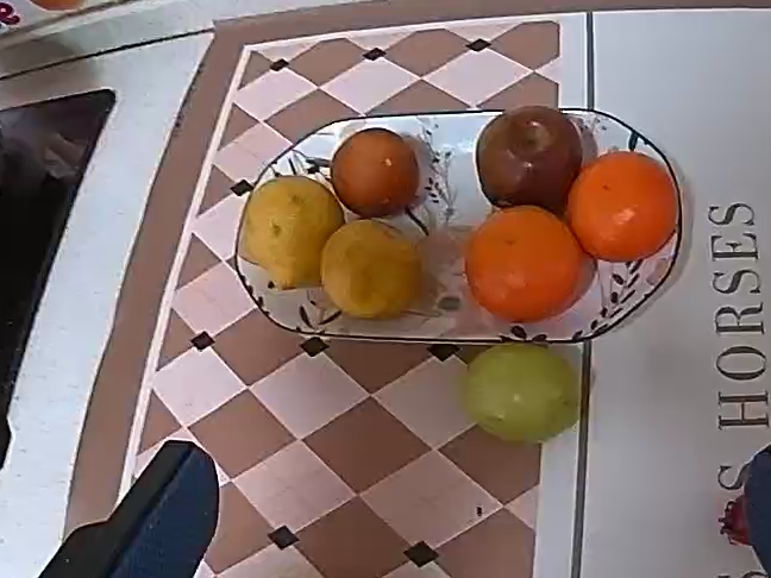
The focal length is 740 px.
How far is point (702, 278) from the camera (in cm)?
41.3
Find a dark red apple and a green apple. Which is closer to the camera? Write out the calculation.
Dark red apple: pixel (526, 148), depth: about 40.5 cm
Green apple: pixel (519, 389), depth: about 35.5 cm
Compare the depths: 35.5 < 40.5
Closer to the camera: green apple
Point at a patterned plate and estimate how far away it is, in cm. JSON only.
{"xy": [453, 207], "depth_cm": 46.1}
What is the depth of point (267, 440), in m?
0.418
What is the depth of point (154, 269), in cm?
49.7
